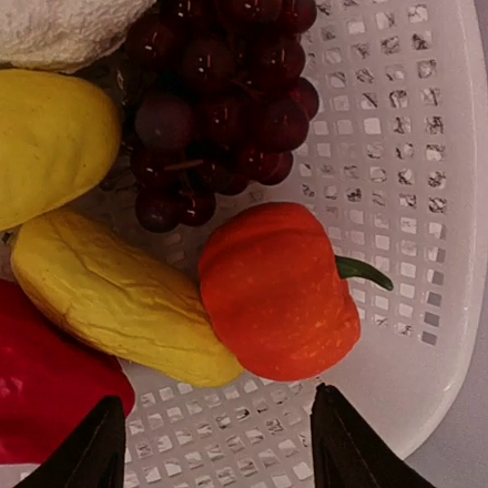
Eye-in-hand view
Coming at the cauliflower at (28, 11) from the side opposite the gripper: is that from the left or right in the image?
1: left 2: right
1: left
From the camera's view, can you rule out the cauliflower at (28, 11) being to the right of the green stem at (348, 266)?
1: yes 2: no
1: yes
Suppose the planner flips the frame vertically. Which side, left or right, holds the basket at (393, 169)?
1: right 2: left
1: right
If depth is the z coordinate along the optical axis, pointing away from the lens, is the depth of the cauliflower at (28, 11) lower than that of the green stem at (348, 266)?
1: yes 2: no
1: yes
